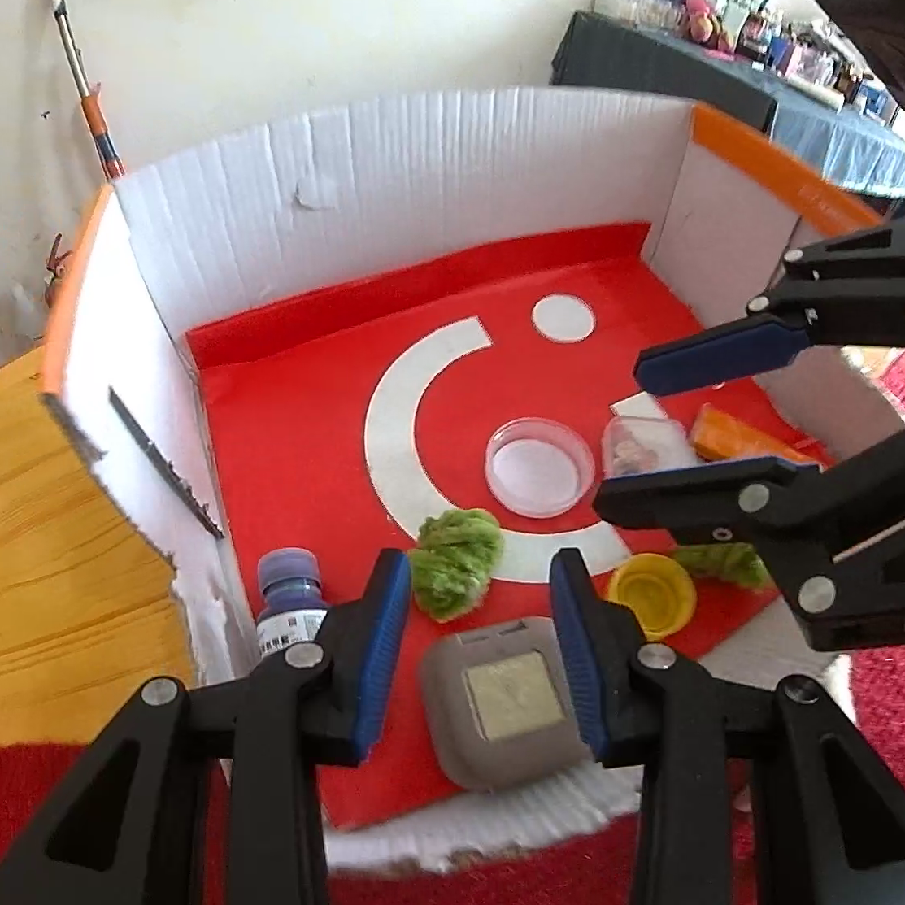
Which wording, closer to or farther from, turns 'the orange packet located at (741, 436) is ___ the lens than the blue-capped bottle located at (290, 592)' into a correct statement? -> farther from
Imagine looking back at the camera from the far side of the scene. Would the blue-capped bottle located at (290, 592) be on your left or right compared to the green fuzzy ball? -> right
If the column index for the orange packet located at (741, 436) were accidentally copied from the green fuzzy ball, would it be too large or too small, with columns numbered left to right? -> too small
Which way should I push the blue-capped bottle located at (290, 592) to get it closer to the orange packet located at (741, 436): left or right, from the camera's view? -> right
